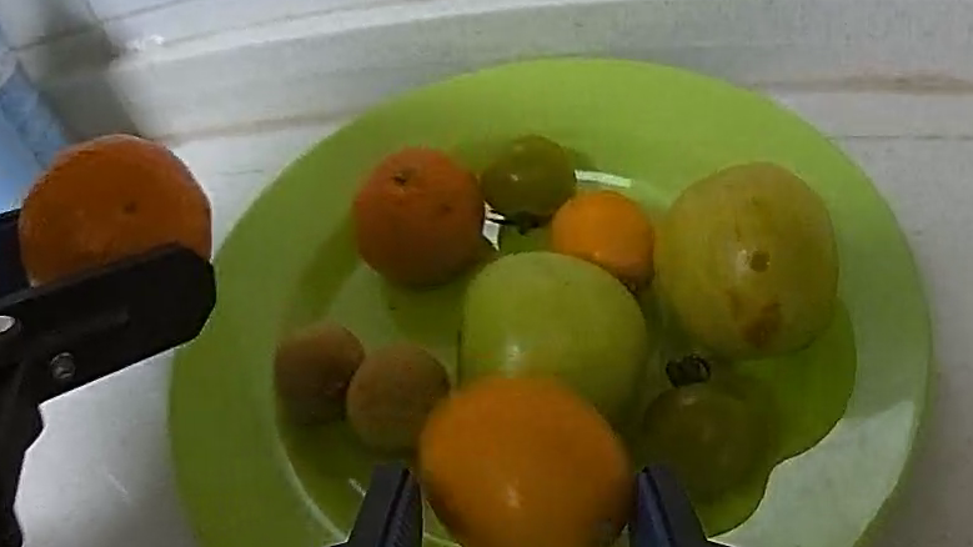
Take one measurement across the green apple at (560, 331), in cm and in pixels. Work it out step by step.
True size ~ 4.6 cm
Edges: (462, 308), (650, 353)
Size in the image = sqrt((650 - 462)**2 + (353 - 308)**2) = 193 px
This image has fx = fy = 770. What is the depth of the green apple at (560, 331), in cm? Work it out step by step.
Depth = focal length * true size / size in the image = 770 * 4.6 / 193 = 18.4 cm
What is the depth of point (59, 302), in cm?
10.7
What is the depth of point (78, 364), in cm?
10.7
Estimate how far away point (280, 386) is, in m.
0.209
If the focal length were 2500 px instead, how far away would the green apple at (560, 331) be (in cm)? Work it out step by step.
Depth = focal length * true size / size in the image = 2500 * 4.6 / 193 = 59.6 cm
